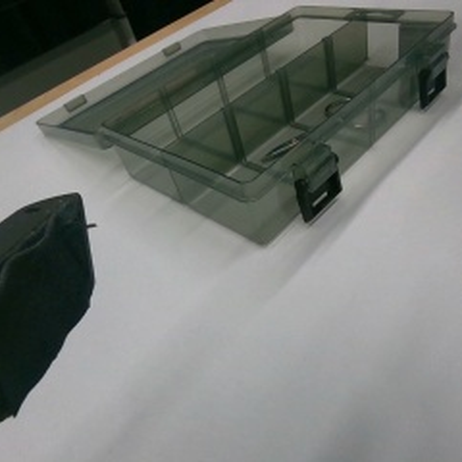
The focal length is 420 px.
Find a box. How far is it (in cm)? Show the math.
Location: (278, 106)
Opposite edges: (144, 184), (452, 22)
Size in pixels = √((452 - 144)² + (184 - 22)²) = 348 px
Real size ≈ 21.6 cm
Distance from the camera = focal length × real size / size in pixels = 420 × 21.6 / 348 = 26.1 cm
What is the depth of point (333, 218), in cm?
21.2
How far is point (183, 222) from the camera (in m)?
0.237
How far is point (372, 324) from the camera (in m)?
0.164
